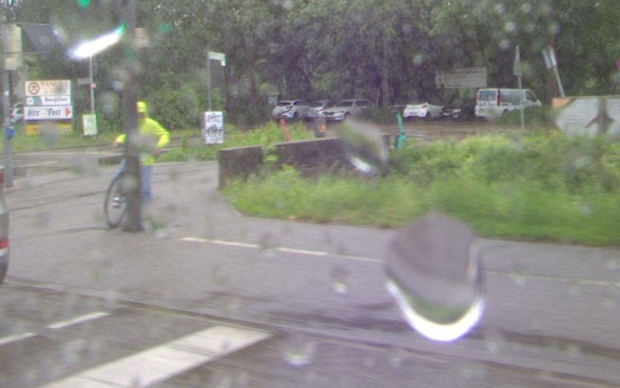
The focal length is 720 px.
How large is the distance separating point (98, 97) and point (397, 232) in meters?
32.6

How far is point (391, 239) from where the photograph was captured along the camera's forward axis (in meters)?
8.27

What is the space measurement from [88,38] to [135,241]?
32797 mm

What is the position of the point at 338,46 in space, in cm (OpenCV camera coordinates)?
(176, -858, 4293)

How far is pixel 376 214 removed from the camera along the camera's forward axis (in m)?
9.28

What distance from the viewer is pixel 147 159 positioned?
10.3 metres

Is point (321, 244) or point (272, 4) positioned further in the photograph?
point (272, 4)

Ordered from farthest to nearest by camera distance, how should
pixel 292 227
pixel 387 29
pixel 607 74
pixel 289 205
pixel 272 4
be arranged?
pixel 607 74, pixel 272 4, pixel 387 29, pixel 289 205, pixel 292 227

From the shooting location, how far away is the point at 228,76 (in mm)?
63303

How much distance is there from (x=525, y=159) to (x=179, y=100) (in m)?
26.1

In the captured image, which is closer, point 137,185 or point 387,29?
point 137,185

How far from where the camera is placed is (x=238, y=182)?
12.2 m

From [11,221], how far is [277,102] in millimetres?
54620

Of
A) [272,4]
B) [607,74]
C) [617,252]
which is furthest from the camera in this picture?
[607,74]

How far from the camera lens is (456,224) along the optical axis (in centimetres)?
860

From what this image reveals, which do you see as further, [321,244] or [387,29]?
[387,29]

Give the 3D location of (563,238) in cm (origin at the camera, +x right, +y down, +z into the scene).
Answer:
(275, 47, 777)

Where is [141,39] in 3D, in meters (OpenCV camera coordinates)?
(-2.15, -1.91, 9.23)

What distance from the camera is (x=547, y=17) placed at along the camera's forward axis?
43.9 metres

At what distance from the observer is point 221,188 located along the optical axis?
40.9 feet

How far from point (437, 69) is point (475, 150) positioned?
35932mm

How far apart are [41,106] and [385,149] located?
21.5m

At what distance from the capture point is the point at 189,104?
3829 centimetres
